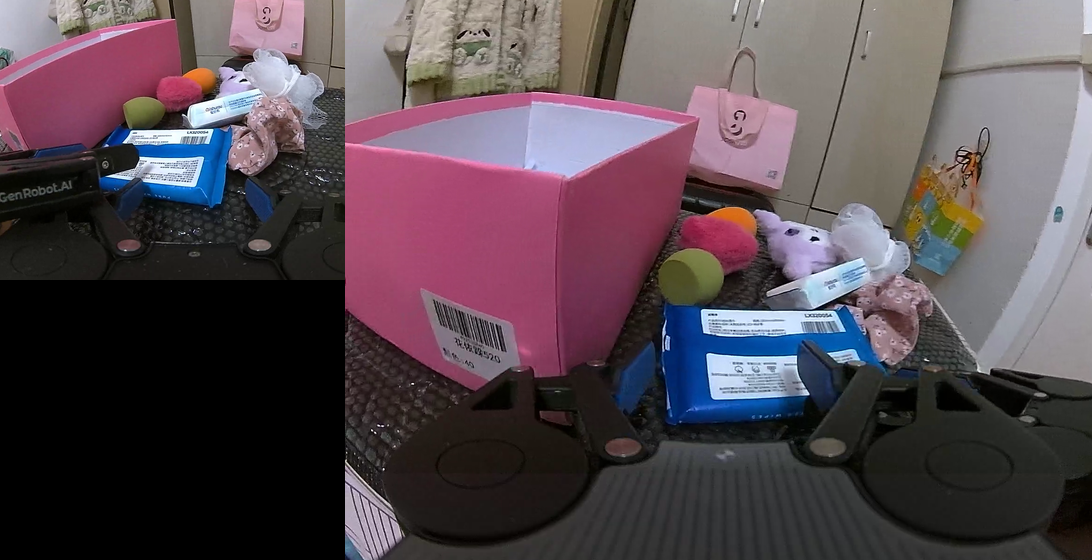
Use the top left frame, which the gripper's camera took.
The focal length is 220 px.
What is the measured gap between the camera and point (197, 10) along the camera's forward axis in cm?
96.5

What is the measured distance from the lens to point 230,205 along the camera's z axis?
155 millimetres

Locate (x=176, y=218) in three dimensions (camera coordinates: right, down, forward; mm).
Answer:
(2, 57, 154)

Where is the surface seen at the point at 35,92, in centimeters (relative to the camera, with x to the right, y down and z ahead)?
(-12.7, -4.2, 17.2)

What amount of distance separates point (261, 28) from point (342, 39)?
401 mm

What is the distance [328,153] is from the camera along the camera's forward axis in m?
0.172

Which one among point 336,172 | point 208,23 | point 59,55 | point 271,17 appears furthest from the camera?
point 208,23

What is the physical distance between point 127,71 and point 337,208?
0.268m

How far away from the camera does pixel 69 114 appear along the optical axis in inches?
8.34

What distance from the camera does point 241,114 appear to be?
200mm

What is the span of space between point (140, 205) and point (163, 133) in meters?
0.075

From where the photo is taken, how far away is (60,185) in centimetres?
7.9

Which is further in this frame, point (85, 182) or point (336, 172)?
point (336, 172)

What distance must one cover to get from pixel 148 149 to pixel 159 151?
13 millimetres

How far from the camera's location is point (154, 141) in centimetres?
21.0

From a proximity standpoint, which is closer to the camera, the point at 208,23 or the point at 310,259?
the point at 310,259

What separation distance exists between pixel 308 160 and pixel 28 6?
1727 mm

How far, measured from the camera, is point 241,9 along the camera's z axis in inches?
31.38

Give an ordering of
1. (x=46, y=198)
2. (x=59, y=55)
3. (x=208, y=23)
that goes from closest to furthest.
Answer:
(x=46, y=198) < (x=59, y=55) < (x=208, y=23)

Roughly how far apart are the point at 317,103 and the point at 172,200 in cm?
22.5

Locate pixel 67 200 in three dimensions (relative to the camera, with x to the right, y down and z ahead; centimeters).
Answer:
(-4.3, 2.5, 8.0)

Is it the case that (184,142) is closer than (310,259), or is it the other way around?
(310,259)

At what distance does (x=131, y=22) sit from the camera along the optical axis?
3.560 ft
